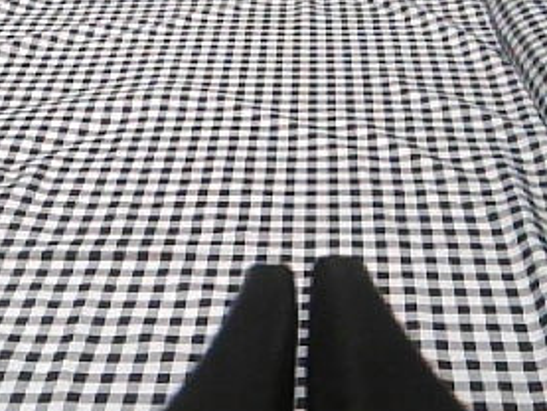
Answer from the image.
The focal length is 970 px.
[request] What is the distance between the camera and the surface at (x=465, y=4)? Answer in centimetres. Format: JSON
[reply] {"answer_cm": 129.0}
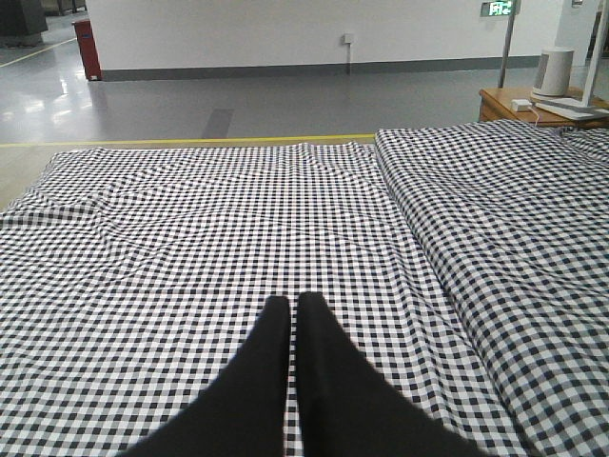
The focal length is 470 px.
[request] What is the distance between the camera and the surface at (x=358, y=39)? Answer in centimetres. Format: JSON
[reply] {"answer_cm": 459.8}
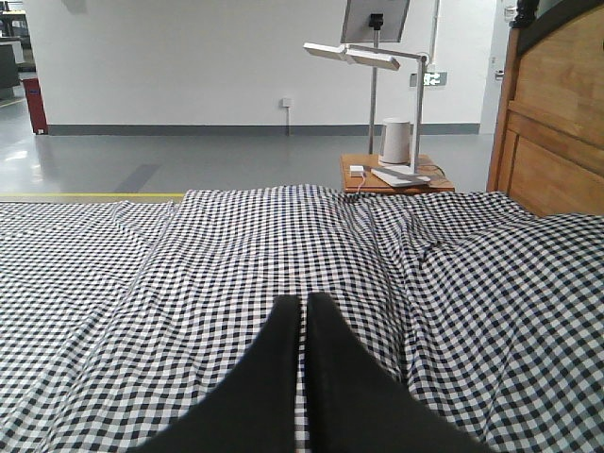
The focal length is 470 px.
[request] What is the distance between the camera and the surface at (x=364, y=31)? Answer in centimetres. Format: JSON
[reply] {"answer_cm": 219.1}
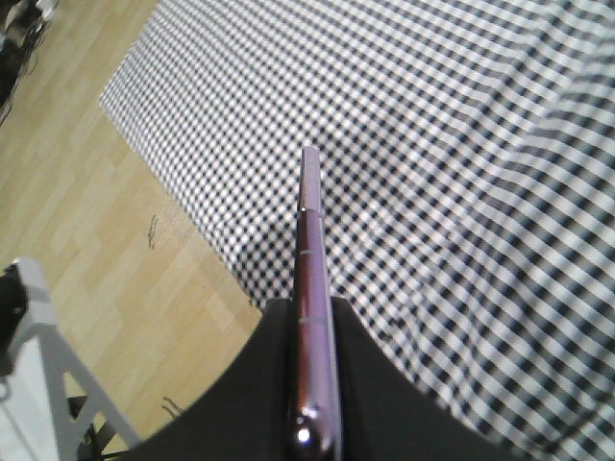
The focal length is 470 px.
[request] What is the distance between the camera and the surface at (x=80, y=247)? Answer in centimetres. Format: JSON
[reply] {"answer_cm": 200.2}
